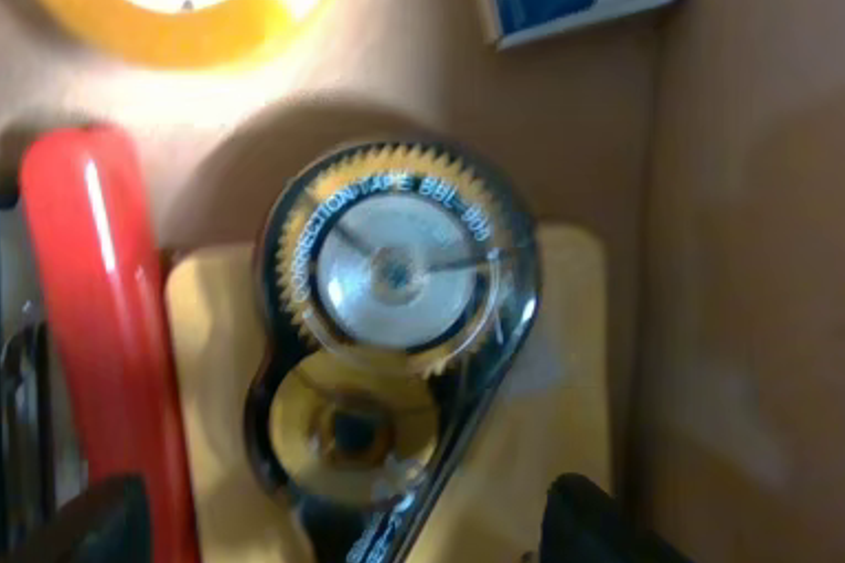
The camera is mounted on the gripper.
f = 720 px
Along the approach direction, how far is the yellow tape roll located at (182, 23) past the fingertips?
5.6 centimetres.
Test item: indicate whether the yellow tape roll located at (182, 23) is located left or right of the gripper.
Left.
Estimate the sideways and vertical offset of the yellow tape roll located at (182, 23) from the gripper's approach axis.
Left 2.6 centimetres; up 5.4 centimetres.
